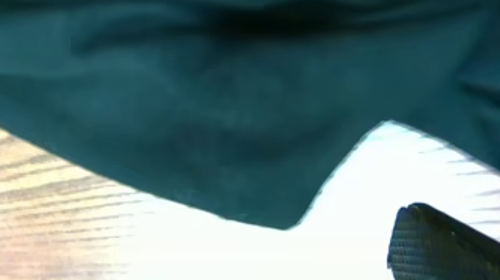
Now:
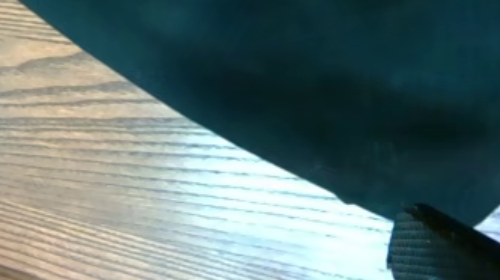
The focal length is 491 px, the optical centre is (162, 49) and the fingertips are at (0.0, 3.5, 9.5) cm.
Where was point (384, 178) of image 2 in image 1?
[235, 193]
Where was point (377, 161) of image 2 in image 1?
[228, 181]
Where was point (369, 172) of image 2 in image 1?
[224, 190]
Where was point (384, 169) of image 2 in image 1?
[234, 186]
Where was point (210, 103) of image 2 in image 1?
[109, 158]
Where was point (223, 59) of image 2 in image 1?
[112, 124]
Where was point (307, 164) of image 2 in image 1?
[183, 193]
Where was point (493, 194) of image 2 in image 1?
[307, 191]
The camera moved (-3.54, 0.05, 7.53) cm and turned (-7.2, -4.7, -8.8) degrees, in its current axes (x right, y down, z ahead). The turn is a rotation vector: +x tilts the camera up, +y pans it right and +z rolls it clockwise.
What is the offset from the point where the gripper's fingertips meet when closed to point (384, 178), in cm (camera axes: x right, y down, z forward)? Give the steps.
Same point in image 1: (235, 193)
Lens distortion: small
Corrected for the turn = (235, 193) rotated by (7.2, 4.7, 8.8) degrees = (256, 142)
Parallax in x = 256 - 384 = -128 px
Pixels from centre = 256 - 162 = 94 px
Depth = (focal length * move right - pixels from centre * move ahead) / parallax = (491 * (-3.54) - 94 * 7.53) / (-128) = (-1738.14 - 707.82) / (-128) = -2445.96 / (-128) = 19.1 cm
Right of the camera = (x - centre x) * depth / focal length = (384 - 162) * 19.1 / 491 = 8.6 cm
Down from the camera = (y - centre y) * depth / focal length = (178 - 49) * 19.1 / 491 = 5.0 cm
From the fingertips = (right, down, depth) - fingertips = (8.6, 5.0, 19.1) - (0.0, 3.5, 9.5) = (8.6, 1.5, 9.6) cm
Between the fingers? no
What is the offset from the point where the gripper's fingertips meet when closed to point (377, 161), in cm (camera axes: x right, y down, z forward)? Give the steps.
Same point in image 1: (228, 181)
Lens distortion: small
Corrected for the turn = (228, 181) rotated by (7.2, 4.7, 8.8) degrees = (251, 130)
Parallax in x = 251 - 377 = -126 px
Pixels from centre = 251 - 162 = 89 px
Depth = (focal length * move right - pixels from centre * move ahead) / parallax = (491 * (-3.54) - 89 * 7.53) / (-126) = (-1738.14 - 670.17) / (-126) = -2408.31 / (-126) = 19.1 cm
Right of the camera = (x - centre x) * depth / focal length = (377 - 162) * 19.1 / 491 = 8.4 cm
Down from the camera = (y - centre y) * depth / focal length = (161 - 49) * 19.1 / 491 = 4.4 cm
From the fingertips = (right, down, depth) - fingertips = (8.4, 4.4, 19.1) - (0.0, 3.5, 9.5) = (8.4, 0.9, 9.6) cm
Between the fingers? no
